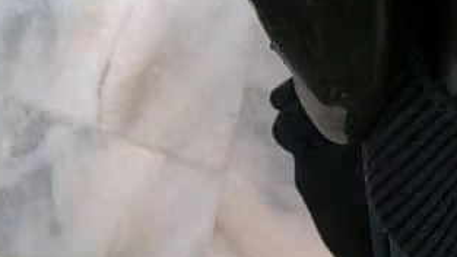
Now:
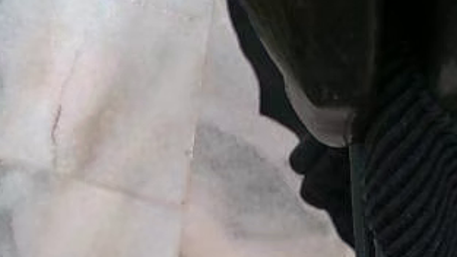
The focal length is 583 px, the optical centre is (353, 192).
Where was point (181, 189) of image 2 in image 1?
[223, 153]
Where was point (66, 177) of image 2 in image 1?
[109, 134]
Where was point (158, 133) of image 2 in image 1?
[204, 93]
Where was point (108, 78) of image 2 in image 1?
[159, 33]
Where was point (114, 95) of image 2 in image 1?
[164, 51]
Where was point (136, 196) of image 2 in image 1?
[177, 158]
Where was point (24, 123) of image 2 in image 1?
[72, 76]
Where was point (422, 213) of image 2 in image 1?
on the gripper
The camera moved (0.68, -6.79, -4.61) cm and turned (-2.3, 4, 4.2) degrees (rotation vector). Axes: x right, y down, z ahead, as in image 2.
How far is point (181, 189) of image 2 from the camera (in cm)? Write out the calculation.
Match in image 1: (223, 153)
Lens distortion: small
Without the rotation = (223, 153) rotated by (2.3, -4, -4.2) degrees = (176, 140)
Parallax in y = 140 - 189 = -49 px
Pixels from centre = 140 - 192 = -52 px
Depth = (focal length * move down - pixels from centre * move ahead) / parallax = (583 * (-6.79) - (-52) * (-4.61)) / (-49) = (-3958.57 - 239.72) / (-49) = -4198.29 / (-49) = 85.7 cm
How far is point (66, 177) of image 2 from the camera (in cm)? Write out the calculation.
Match in image 1: (109, 134)
Lens distortion: small
Without the rotation = (109, 134) rotated by (2.3, -4, -4.2) degrees = (54, 128)
Parallax in y = 128 - 177 = -49 px
Pixels from centre = 128 - 192 = -64 px
Depth = (focal length * move down - pixels from centre * move ahead) / parallax = (583 * (-6.79) - (-64) * (-4.61)) / (-49) = (-3958.57 - 295.04) / (-49) = -4253.61 / (-49) = 86.8 cm
